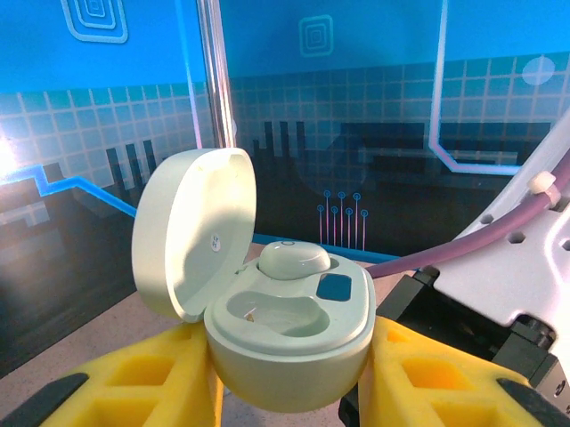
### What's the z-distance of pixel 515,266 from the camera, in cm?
roughly 13.7 cm

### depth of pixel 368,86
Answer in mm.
roughly 705 mm

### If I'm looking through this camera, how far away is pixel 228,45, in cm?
roughly 81.9 cm

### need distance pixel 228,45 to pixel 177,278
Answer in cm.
roughly 84.5 cm

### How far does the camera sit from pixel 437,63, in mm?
roughly 635 mm

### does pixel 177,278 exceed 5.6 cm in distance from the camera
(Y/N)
Y

